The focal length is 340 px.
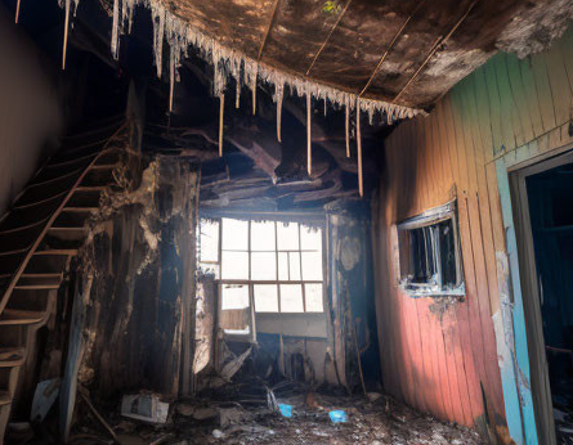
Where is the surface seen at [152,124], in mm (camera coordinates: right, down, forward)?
(-2036, -1449, 4651)

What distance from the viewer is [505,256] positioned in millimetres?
3761

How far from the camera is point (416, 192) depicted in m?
5.04

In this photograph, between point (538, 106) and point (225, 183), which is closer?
point (538, 106)

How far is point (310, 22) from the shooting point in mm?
2849

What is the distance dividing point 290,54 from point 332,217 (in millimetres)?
3320

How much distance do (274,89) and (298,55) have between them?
0.68 meters

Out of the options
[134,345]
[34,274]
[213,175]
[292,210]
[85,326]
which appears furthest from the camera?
[292,210]

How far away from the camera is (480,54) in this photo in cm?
380

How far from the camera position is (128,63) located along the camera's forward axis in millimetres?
4209

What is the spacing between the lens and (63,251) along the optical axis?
273 cm

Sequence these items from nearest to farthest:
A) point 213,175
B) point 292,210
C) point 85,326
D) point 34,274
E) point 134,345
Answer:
point 34,274
point 85,326
point 134,345
point 213,175
point 292,210

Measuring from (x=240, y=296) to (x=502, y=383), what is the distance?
3383 millimetres

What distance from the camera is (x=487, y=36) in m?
3.50

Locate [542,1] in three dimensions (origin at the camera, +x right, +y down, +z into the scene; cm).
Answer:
(171, -161, 314)

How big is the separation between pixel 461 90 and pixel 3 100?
16.3ft

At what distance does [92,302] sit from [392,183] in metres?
4.38

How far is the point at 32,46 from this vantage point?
3.52 meters

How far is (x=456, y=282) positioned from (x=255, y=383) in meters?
3.10

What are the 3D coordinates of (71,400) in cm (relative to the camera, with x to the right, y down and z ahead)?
(-209, 172, 285)

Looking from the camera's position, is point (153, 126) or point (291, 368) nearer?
point (153, 126)

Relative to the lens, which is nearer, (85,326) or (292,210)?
(85,326)

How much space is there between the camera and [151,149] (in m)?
4.54
